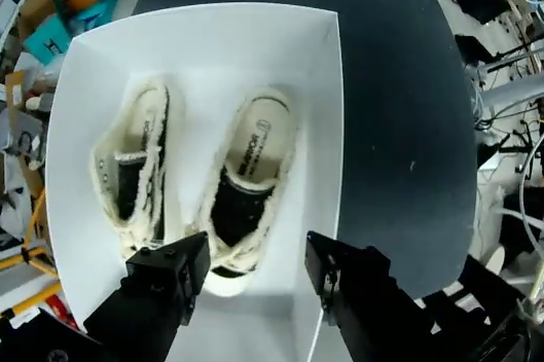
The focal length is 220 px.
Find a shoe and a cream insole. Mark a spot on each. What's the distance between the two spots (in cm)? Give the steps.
Shoe: pixel (243, 195), depth: about 21.8 cm
Cream insole: pixel (261, 139), depth: about 24.6 cm
Difference in the image plane: about 6.3 cm
Depth difference = 24.6 - 21.8 = 2.8 cm
Total distance = sqrt(difference in the image plane^2 + depth difference^2) = sqrt(6.3^2 + 2.8^2) = 6.9 cm
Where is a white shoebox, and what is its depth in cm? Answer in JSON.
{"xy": [213, 53], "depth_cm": 24.0}
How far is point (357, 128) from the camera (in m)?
0.285
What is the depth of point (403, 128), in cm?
28.5
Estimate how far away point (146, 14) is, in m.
0.152
